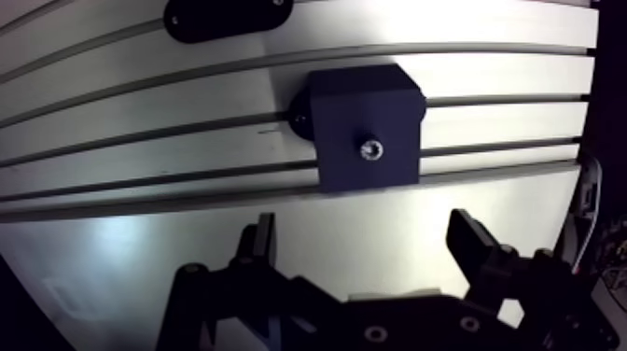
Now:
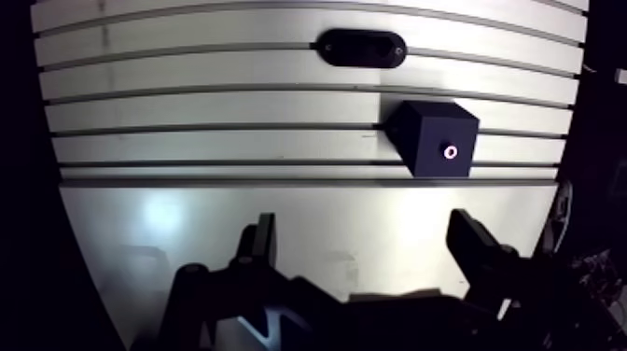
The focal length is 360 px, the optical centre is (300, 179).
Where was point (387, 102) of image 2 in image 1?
[285, 79]
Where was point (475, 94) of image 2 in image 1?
[429, 47]
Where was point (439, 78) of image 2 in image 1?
[364, 29]
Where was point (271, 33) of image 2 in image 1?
[113, 20]
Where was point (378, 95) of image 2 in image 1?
[266, 72]
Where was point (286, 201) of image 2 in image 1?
[186, 224]
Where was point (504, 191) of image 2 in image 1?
[498, 186]
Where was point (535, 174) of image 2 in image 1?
[543, 155]
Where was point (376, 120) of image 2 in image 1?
[273, 108]
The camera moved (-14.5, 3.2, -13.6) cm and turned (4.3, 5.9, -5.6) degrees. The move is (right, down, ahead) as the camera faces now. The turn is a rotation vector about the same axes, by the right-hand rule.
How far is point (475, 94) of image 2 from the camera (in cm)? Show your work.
Match in image 1: (429, 47)
Lens distortion: too large to triangulate
Depth: about 43.1 cm
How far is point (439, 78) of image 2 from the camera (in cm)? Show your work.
Match in image 1: (364, 29)
Lens distortion: too large to triangulate
Depth: about 41.7 cm
